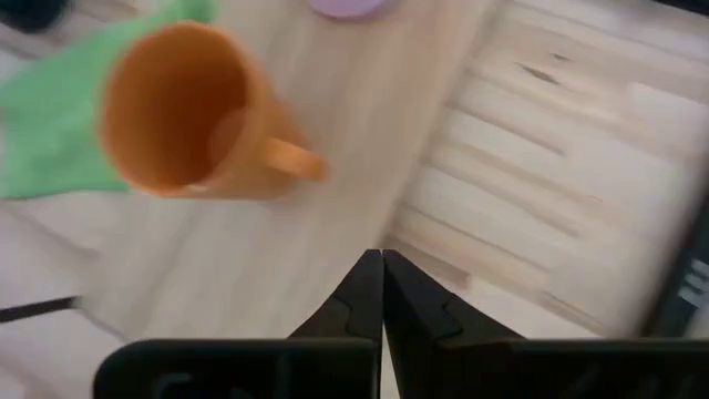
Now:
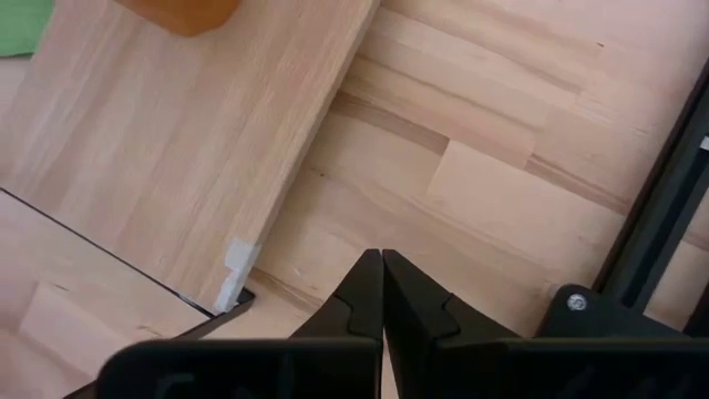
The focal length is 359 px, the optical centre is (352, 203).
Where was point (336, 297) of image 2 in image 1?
on the gripper
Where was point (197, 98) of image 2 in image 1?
[262, 252]
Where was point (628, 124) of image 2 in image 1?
[626, 268]
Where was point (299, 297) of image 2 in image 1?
out of view
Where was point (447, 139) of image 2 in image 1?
[470, 275]
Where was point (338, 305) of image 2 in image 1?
on the gripper
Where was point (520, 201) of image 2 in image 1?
[534, 332]
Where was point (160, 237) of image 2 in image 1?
hidden
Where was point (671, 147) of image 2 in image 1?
[663, 295]
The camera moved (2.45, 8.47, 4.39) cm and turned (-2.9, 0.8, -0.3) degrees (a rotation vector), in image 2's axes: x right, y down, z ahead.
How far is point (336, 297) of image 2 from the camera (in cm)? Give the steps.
In image 1: it moves with the camera, so can't triangulate
Depth ≈ 7.3 cm
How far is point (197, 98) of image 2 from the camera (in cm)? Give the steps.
In image 1: (262, 252)
Lens distortion: small
With the camera's turn undone = (262, 252) rotated by (2.9, -0.8, 0.3) degrees = (257, 233)
Shift in y = 233 - 98 = 135 px
Pixels from centre = 233 - 203 = 30 px
Depth = (focal length * move down - pixels from centre * move ahead) / shift = (359 * 8.47 - 30 * 4.39) / 135 = (3040.73 - 131.7) / 135 = 2909.03 / 135 = 21.5 cm
